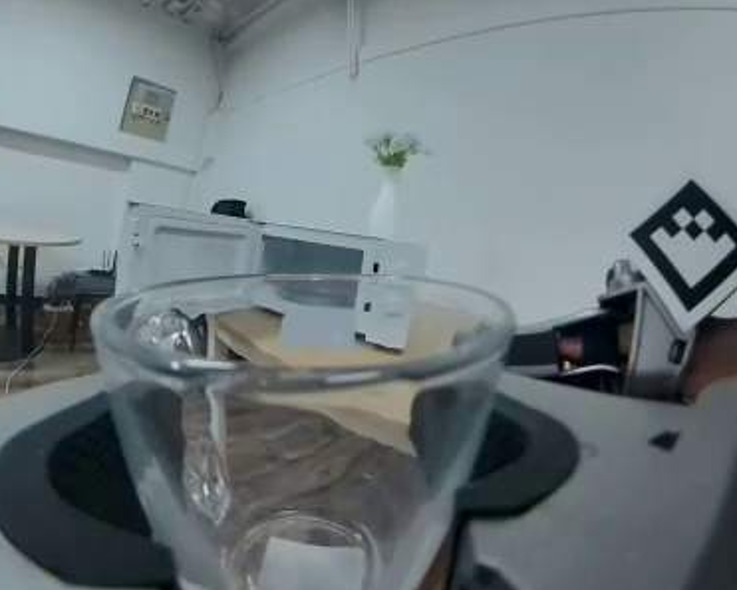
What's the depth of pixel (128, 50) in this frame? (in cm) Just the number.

153

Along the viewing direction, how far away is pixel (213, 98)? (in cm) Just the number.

244

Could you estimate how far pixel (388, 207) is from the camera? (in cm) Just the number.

82

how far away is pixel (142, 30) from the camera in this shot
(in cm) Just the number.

154

